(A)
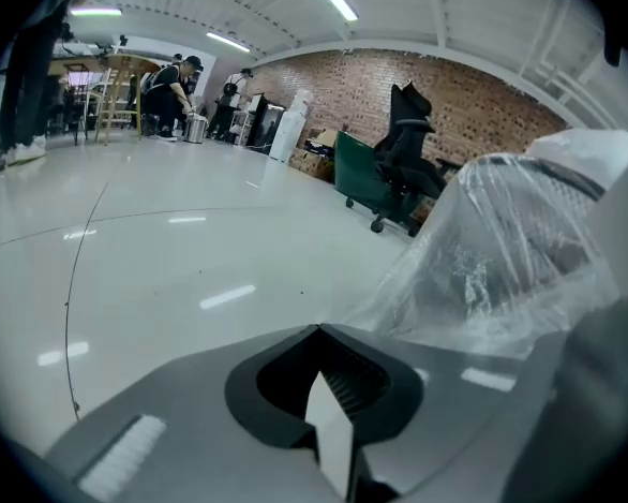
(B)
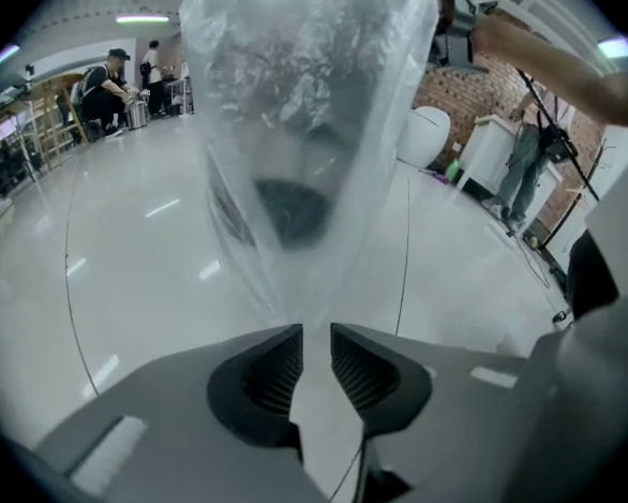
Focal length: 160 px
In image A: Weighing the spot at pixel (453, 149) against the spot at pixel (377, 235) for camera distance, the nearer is the spot at pixel (377, 235).
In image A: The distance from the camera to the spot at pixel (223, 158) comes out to one hundred sixteen centimetres.
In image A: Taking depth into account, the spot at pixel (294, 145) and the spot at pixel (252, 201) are two hundred forty-seven centimetres apart.
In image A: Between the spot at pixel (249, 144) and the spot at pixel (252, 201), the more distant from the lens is the spot at pixel (249, 144).
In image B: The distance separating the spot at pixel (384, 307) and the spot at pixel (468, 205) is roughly one hundred eleven centimetres.
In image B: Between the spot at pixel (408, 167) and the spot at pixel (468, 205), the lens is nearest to the spot at pixel (468, 205).
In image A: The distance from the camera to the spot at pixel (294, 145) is two hundred forty-four centimetres.
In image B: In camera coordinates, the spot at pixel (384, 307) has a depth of twenty-three centimetres.
